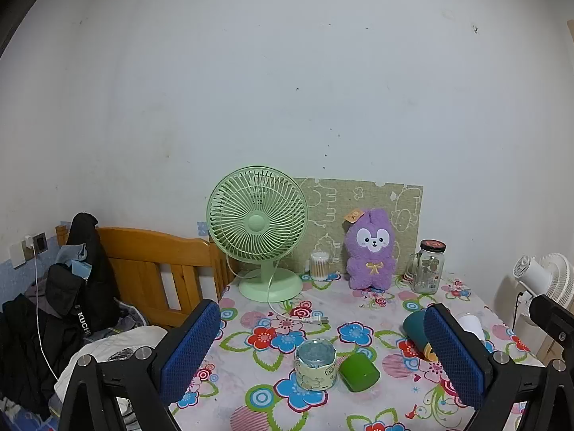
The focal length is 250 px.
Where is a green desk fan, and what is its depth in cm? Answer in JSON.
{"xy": [257, 210], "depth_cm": 48.6}
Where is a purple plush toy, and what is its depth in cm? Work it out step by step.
Position in the image: (370, 236)
Edge pixels: (367, 210), (372, 286)
Apparent span = √((372 − 367)² + (286 − 210)²) = 76 px
True span ≈ 21.5 cm
Depth = focal length × true span / apparent span = 250 × 21.5 / 76 = 70.7 cm
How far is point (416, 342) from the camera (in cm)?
41.6
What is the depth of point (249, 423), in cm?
26.1
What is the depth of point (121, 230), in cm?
66.1
